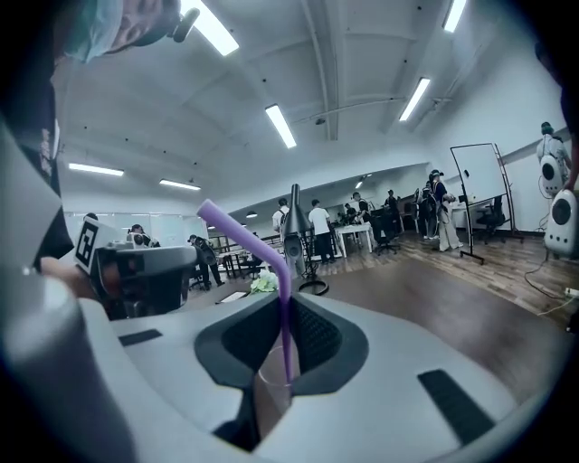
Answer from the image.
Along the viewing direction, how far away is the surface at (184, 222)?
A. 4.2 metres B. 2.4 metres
A
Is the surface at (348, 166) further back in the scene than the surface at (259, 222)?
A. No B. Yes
A
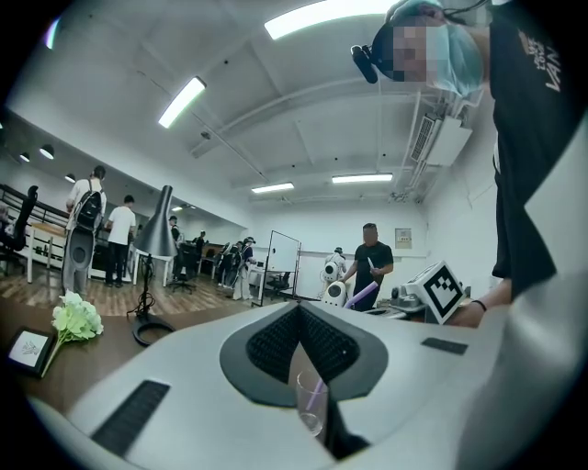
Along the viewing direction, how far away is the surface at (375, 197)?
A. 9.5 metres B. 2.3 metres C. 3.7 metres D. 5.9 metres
C
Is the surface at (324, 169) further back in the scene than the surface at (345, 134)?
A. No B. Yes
B
